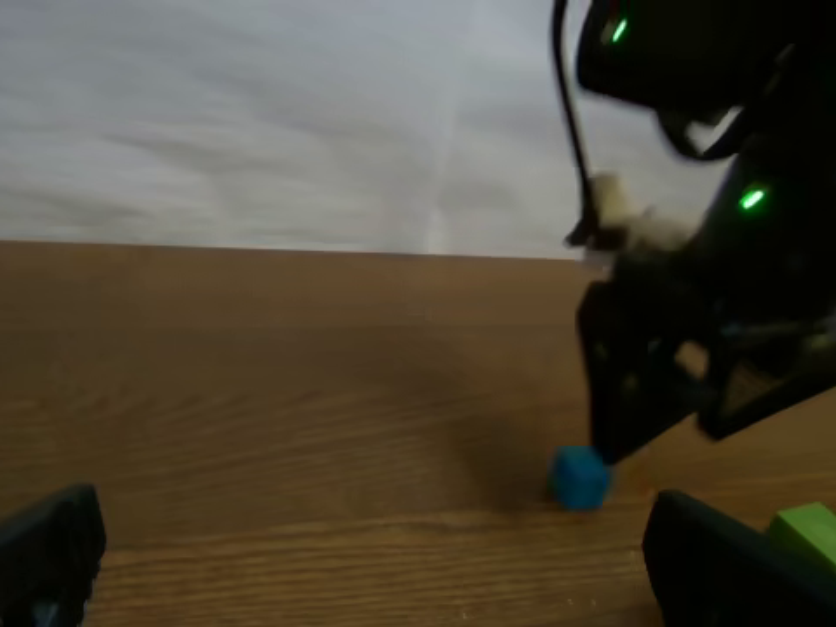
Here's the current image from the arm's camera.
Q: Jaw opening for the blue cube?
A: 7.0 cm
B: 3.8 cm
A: B
